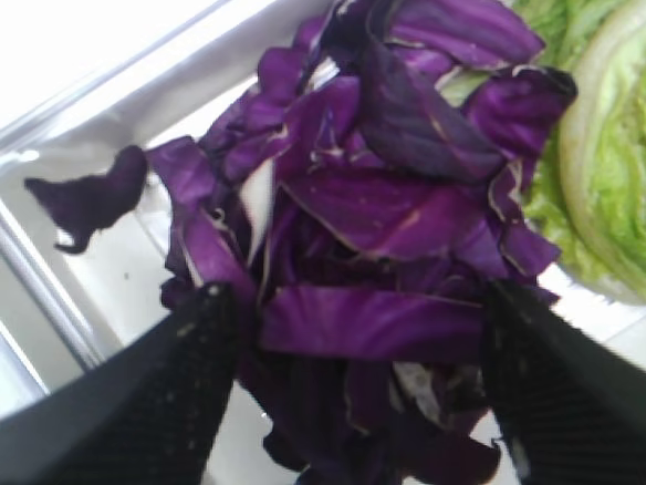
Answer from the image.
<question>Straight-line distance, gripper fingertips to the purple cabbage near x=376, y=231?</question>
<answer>2.0 cm</answer>
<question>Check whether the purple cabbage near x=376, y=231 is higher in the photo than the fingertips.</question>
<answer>yes</answer>
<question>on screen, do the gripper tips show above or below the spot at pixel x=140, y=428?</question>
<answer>above</answer>
